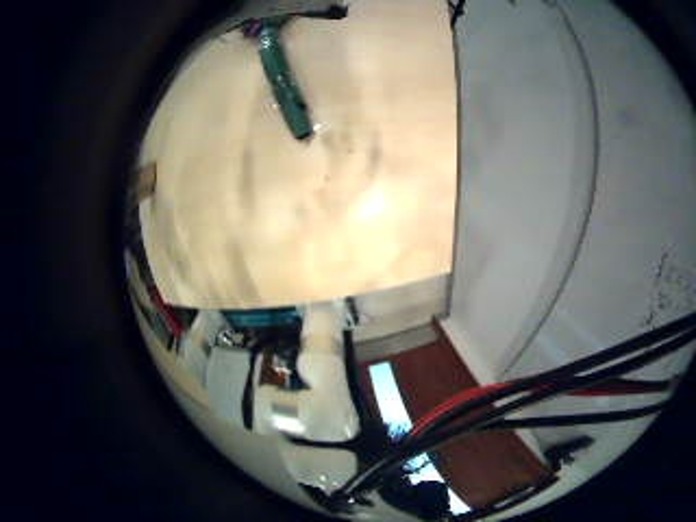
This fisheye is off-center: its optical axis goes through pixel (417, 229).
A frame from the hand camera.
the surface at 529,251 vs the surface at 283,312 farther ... The surface at 529,251
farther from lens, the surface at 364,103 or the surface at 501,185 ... The surface at 501,185
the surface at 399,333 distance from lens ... 142.8cm
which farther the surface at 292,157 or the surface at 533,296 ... The surface at 533,296
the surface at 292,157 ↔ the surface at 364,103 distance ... 15.3cm
